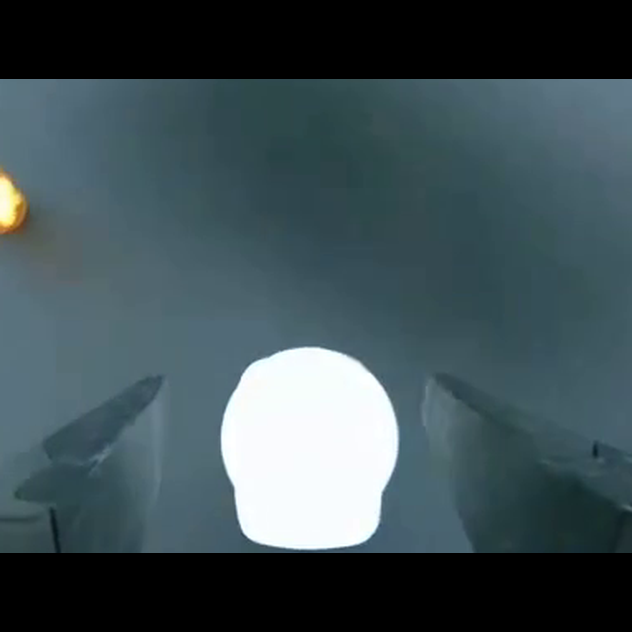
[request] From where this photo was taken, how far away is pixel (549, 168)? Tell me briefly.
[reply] Roughly 9.6 in from the viewpoint.
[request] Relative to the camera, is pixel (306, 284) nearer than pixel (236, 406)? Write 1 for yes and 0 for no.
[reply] 0
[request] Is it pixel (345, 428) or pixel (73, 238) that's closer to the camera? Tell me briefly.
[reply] I'd say pixel (345, 428).
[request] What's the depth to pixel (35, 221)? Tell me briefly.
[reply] It's roughly 9.0 in from the lens.
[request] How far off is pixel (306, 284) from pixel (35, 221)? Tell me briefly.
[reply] Roughly 5.0 in.
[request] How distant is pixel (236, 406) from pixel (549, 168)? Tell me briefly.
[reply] Roughly 7.5 in in a straight line.
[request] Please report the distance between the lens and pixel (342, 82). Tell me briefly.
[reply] It's 10.2 in away.
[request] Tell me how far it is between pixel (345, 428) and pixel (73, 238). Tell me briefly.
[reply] About 6.6 in.
